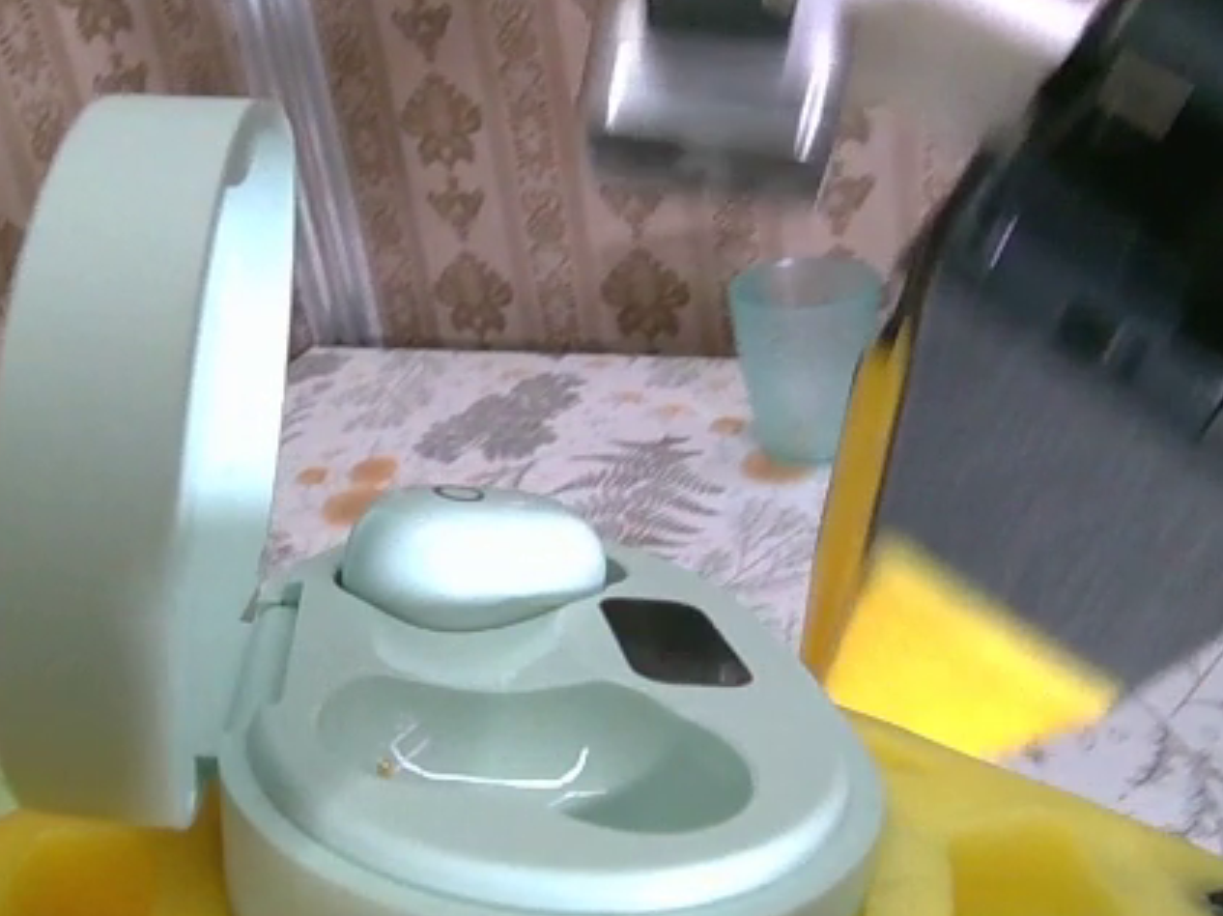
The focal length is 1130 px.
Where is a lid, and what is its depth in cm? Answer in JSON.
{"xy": [140, 392], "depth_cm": 4.9}
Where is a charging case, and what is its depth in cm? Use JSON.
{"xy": [546, 827], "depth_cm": 5.5}
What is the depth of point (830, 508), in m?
0.198
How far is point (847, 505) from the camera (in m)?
0.183
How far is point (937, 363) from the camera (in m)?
0.144
